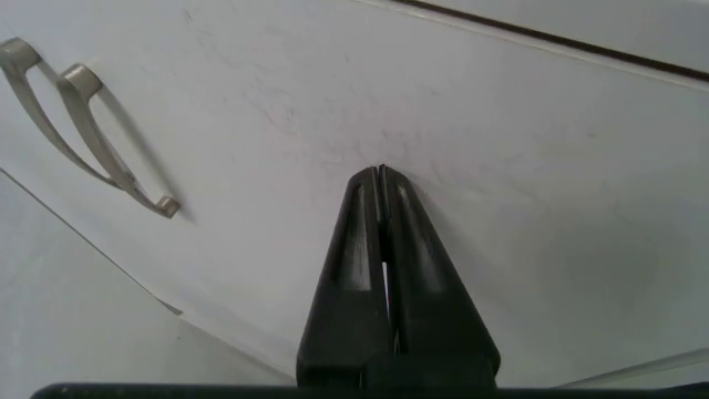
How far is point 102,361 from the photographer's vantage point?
0.824 m

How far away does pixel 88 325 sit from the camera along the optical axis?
873 millimetres

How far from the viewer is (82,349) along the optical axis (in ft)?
2.754

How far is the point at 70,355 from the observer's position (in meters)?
0.833

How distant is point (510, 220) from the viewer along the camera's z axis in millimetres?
142

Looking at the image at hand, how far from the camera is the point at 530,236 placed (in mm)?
145

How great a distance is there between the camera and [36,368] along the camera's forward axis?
0.818 metres

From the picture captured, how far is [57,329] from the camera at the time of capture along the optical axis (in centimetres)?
86.9

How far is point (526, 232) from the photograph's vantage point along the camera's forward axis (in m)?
0.144
